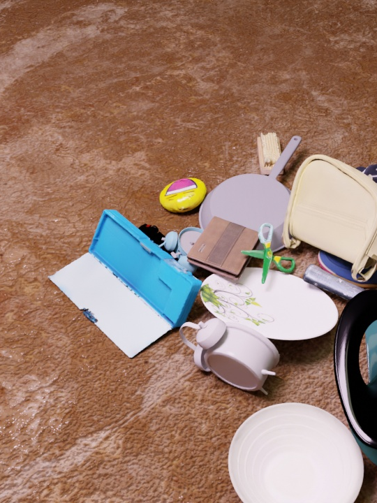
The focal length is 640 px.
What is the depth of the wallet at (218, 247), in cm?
112.6
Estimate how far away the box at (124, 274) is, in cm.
108.7
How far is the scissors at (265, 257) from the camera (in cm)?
112.9
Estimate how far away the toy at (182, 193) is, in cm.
126.9
